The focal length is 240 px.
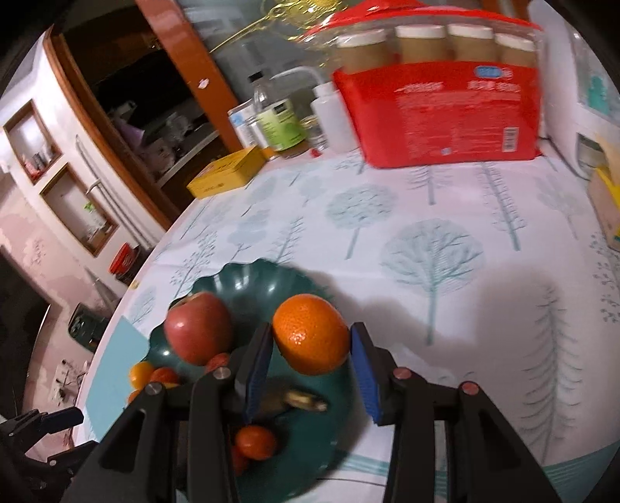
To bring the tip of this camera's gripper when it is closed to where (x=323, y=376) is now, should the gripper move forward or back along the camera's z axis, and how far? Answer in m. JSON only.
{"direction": "forward", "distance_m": 0.021}

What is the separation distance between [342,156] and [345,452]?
1.335 ft

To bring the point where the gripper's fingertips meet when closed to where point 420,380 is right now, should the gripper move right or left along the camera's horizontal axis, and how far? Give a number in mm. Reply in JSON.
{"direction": "right", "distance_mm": 39}

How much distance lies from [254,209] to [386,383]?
34.4cm

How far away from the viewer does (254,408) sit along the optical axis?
7.3 cm

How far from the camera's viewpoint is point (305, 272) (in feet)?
0.777

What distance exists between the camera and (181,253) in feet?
1.255

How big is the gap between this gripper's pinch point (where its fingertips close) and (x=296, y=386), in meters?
0.060

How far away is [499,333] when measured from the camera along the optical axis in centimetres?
12.7

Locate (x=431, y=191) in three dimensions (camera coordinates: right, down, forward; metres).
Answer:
(0.141, -0.088, 0.242)

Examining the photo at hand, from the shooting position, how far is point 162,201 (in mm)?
1026

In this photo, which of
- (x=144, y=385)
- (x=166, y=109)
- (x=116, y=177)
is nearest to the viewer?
(x=144, y=385)

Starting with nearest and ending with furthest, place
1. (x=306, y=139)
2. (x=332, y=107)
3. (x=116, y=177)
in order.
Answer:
(x=332, y=107) → (x=306, y=139) → (x=116, y=177)

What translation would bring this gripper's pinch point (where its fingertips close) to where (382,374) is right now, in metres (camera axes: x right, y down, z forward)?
(0.025, 0.004, -0.051)

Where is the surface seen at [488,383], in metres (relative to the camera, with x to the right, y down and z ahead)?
(0.119, 0.078, 0.111)

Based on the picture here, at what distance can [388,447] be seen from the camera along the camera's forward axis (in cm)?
11.4

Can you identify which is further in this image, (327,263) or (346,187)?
(346,187)

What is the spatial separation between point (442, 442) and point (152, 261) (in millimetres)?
553

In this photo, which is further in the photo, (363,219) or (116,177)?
(116,177)

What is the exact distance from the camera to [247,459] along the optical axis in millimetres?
121

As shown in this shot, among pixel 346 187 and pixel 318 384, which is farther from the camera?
pixel 346 187

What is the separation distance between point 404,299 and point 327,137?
1.075 ft

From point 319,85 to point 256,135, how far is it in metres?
0.199

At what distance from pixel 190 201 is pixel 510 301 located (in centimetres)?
146.7

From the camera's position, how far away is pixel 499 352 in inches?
4.69

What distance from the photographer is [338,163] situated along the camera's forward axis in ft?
1.190

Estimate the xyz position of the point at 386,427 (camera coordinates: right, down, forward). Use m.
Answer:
(0.050, 0.106, 0.124)
